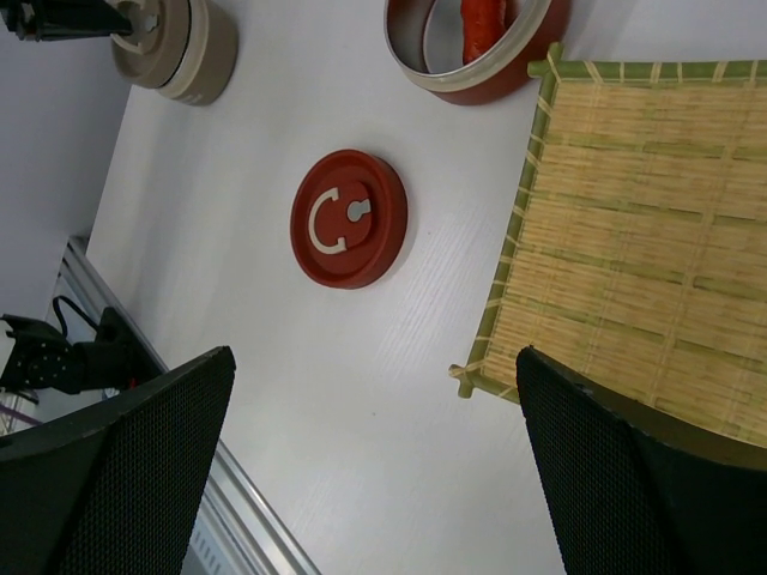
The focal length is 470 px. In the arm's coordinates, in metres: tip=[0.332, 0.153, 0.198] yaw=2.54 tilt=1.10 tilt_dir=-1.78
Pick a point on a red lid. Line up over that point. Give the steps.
Red lid: at (350, 206)
Where the gripper would land: (547, 346)
Offset right in the picture ~ -0.151 m
Offset up in the picture ~ 0.111 m
Picture right, in the arm's axes = (cos(yaw), sin(yaw)) = (cos(2.54), sin(2.54)) = (-0.824, 0.566)
Picture up, in the arm's axes = (-sin(yaw), cos(yaw)) = (-0.566, -0.824)
Move = offset right * picture right + offset up * picture up = -0.151 * (-0.824, 0.566) + 0.111 * (-0.566, -0.824) = (0.062, -0.177) m
Target = tip + move = (0.332, 0.153) + (0.062, -0.177) = (0.394, -0.024) m
Distance to move = sqrt(0.062**2 + (-0.177)**2) = 0.188 m
Lined up to begin with (within 0.02 m)? 0.188 >= 0.02, so no
